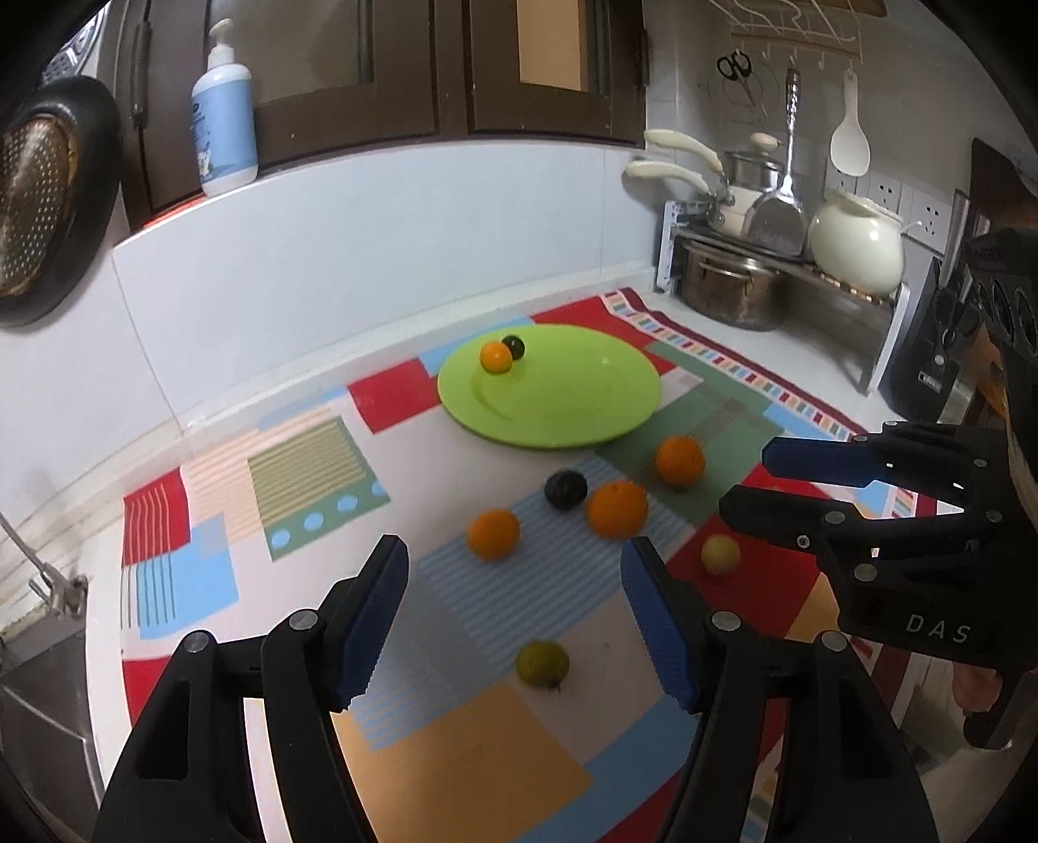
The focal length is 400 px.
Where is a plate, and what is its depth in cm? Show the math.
Location: (582, 388)
Endpoints: (438, 386), (660, 386)
Apparent size = 660 - 438 = 222 px
Physical size ≈ 21.6 cm
Distance from the camera = focal length × physical size / apparent size = 400 × 21.6 / 222 = 38.9 cm
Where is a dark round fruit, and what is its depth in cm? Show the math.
Location: (567, 487)
Endpoints: (551, 504), (580, 474)
Apparent size = √((580 - 551)² + (504 - 474)²) = 42 px
Physical size ≈ 3.0 cm
Distance from the camera = focal length × physical size / apparent size = 400 × 3.0 / 42 = 28.6 cm
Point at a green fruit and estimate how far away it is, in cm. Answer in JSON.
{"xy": [542, 663], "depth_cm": 17.8}
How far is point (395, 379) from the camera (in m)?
0.408
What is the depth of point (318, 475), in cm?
31.6
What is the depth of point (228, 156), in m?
0.212
